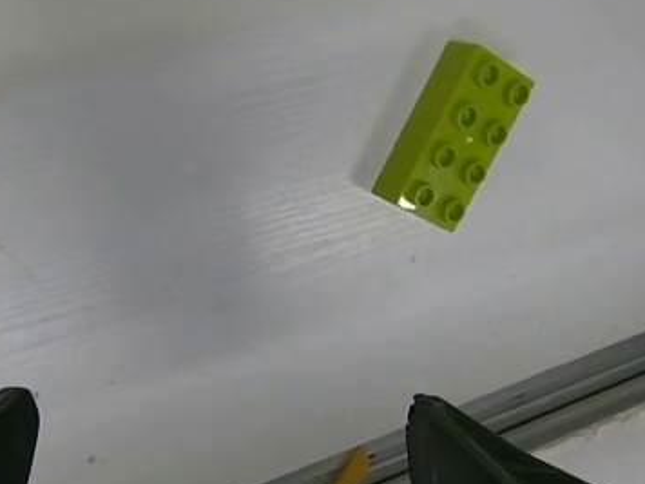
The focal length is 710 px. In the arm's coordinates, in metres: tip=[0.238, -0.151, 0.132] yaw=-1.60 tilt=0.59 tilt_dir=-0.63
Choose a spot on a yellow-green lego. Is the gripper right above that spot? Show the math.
Yellow-green lego: pixel (471, 98)
Spot straight below the gripper: (105, 246)
Error right in the picture ≈ 0.134 m
Error up in the picture ≈ 0.049 m
Picture right, in the arm's axes = (cos(yaw), sin(yaw)) = (cos(-1.60), sin(-1.60)) = (-0.029, -1.000)
Picture up, in the arm's axes = (-sin(yaw), cos(yaw)) = (1.000, -0.029)
Move = error right × picture right + error up × picture up = 0.134 × (-0.029, -1.000) + 0.049 × (1.000, -0.029) = (0.045, -0.135) m
Goal = tip + move = (0.238, -0.151) + (0.045, -0.135) = (0.283, -0.286) m
Distance to move = √(0.045² + (-0.135)²) = 0.142 m
Lined up (within 0.02 m)? 0.142 ≥ 0.02, so no
